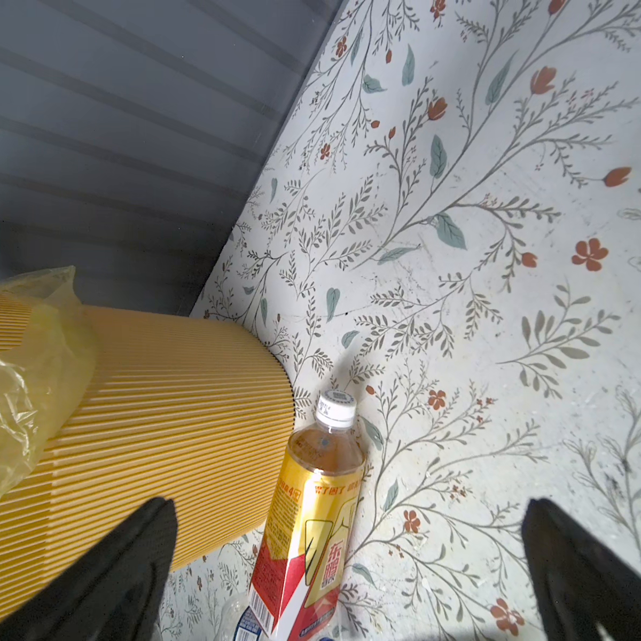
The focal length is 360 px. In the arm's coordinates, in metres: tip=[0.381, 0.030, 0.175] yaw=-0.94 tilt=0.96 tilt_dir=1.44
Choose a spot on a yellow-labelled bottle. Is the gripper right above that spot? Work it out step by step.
Yellow-labelled bottle: at (299, 566)
Where the gripper would land: (546, 434)
Offset right in the picture ≈ -0.161 m
Offset up in the picture ≈ -0.102 m
Picture right, in the arm's axes = (cos(yaw), sin(yaw)) = (cos(-0.94), sin(-0.94)) = (0.590, -0.808)
Picture up, in the arm's axes = (-sin(yaw), cos(yaw)) = (0.808, 0.590)
Move = offset right × picture right + offset up × picture up = -0.161 × (0.590, -0.808) + (-0.102) × (0.808, 0.590) = (-0.177, 0.070) m
New position = tip + move = (0.381, 0.030) + (-0.177, 0.070) = (0.204, 0.100) m
Length of the move = √((-0.177)² + 0.070²) = 0.190 m
Lined up (within 0.02 m)? 0.190 ≥ 0.02, so no
